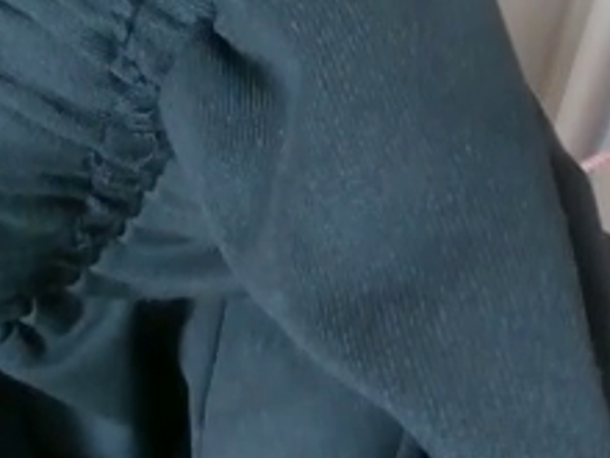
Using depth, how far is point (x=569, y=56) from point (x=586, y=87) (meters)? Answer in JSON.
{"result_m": 0.029}

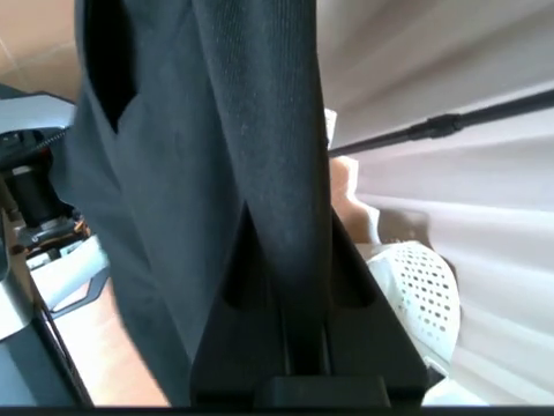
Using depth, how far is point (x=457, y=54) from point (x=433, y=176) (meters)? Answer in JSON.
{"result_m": 0.313}

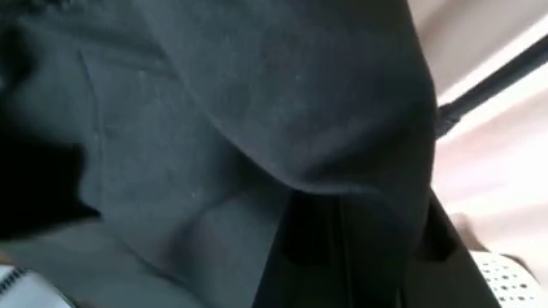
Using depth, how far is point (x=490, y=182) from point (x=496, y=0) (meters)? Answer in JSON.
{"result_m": 0.377}

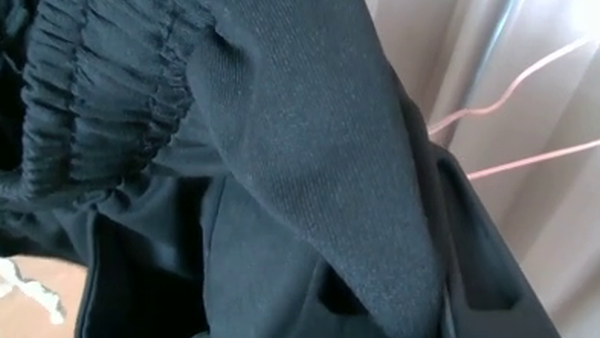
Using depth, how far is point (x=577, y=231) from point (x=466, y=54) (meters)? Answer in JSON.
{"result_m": 0.317}

